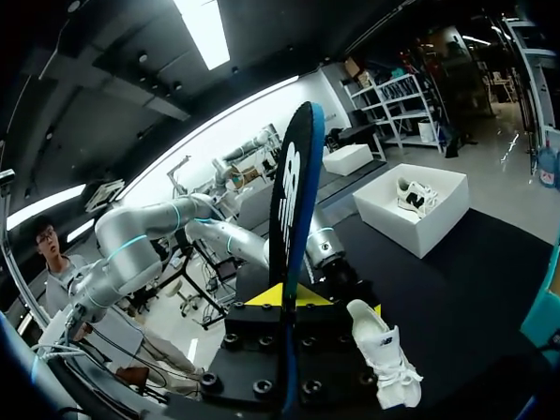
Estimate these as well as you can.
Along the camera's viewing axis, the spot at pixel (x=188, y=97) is 12 feet out.
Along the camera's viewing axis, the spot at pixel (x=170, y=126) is 13 feet out.
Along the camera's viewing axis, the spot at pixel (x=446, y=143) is 7 feet out.
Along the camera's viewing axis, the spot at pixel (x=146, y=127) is 12 feet out.
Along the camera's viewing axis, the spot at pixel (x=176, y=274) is 5 feet out.
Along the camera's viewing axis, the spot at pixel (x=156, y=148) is 14 feet out.
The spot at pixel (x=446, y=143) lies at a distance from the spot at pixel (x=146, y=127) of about 20 feet.
